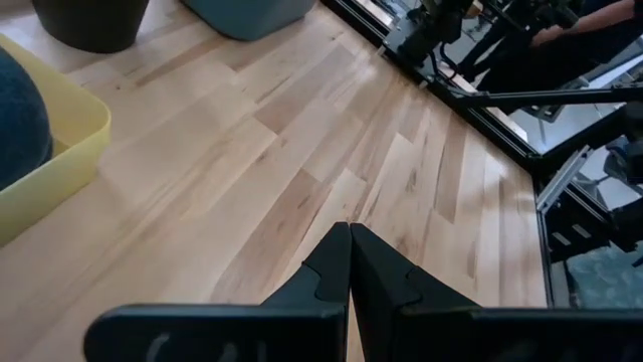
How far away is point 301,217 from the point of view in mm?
341

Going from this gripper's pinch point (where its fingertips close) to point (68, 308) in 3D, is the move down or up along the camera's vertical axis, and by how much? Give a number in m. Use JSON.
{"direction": "down", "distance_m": 0.062}

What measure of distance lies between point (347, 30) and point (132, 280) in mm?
569

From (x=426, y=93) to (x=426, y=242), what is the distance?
14.16 inches

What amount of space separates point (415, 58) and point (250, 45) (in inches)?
13.79

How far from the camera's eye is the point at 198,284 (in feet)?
0.839

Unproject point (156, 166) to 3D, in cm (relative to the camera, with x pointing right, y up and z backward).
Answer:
(-15.1, 1.6, -29.1)

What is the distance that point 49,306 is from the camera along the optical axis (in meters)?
0.205

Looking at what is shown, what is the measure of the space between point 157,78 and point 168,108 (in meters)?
0.041

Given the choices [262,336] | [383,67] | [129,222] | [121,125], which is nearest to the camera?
[262,336]

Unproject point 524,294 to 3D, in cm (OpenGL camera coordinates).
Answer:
(28.6, -15.7, -45.9)

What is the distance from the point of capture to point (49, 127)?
0.233 metres

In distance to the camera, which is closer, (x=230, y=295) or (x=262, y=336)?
(x=262, y=336)

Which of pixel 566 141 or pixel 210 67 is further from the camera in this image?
pixel 566 141

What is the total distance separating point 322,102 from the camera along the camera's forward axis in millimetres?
465

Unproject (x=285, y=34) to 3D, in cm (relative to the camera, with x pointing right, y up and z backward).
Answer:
(-6.1, 23.7, -51.5)

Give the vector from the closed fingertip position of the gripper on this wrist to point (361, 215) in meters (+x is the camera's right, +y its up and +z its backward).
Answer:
(0.034, -0.018, -0.274)

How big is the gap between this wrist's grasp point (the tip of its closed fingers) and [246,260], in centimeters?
19.9

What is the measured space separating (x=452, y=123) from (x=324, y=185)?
1.260 feet

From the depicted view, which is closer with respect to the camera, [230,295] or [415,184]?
[230,295]

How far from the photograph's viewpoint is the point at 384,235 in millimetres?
385

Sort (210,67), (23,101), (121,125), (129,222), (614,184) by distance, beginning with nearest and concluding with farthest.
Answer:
1. (23,101)
2. (129,222)
3. (121,125)
4. (210,67)
5. (614,184)

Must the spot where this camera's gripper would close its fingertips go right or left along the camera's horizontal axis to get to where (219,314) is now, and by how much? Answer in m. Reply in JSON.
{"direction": "left", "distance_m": 0.021}

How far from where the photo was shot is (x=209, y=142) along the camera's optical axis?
0.333 metres

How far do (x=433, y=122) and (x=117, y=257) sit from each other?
53.6 cm

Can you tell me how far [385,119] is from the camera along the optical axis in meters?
0.526

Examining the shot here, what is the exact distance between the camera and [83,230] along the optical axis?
0.237 metres
